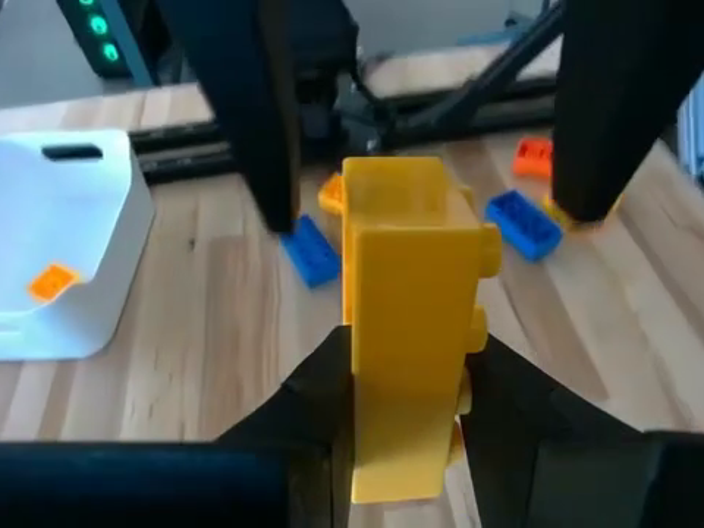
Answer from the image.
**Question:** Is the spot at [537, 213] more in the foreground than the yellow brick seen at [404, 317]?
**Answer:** no

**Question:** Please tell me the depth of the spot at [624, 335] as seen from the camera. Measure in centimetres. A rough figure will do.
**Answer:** approximately 36 cm

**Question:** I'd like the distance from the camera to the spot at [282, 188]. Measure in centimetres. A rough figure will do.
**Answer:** approximately 9 cm

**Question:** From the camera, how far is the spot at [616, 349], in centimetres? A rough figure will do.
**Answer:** approximately 35 cm

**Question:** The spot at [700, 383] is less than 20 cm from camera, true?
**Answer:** no

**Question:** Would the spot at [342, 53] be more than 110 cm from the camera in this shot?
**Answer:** no

